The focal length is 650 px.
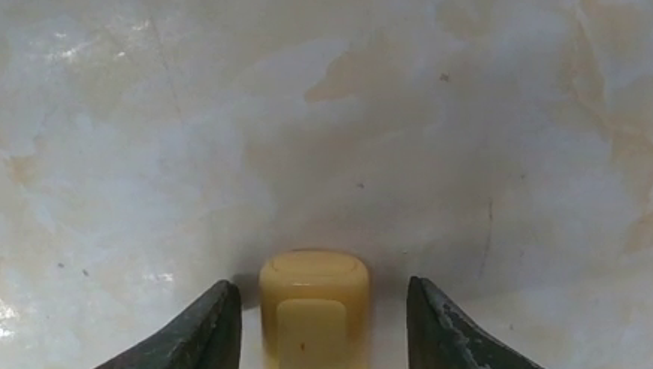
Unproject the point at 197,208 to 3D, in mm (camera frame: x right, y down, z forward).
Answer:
(-28, 5, 143)

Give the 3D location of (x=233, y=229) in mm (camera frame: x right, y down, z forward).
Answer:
(-21, 10, 145)

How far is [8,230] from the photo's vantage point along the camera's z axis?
146 millimetres

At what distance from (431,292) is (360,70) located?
47 millimetres

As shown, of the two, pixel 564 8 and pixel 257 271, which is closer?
pixel 564 8

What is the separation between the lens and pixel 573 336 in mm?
153

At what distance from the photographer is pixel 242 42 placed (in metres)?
0.129

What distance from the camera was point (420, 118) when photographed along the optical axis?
134 millimetres

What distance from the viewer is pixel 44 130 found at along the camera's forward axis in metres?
0.137

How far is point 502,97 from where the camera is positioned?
0.433 feet

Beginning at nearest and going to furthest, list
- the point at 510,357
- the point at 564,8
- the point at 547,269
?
the point at 510,357 → the point at 564,8 → the point at 547,269

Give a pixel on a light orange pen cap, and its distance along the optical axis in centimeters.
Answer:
(314, 348), 13.6 centimeters

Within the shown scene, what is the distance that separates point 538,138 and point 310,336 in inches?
2.50

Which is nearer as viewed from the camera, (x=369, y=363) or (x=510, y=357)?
(x=510, y=357)

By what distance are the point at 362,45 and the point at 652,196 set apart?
71 millimetres

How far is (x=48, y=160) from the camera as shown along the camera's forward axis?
140mm

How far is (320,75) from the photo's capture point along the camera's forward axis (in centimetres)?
13.1

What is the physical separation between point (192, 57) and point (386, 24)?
39 millimetres
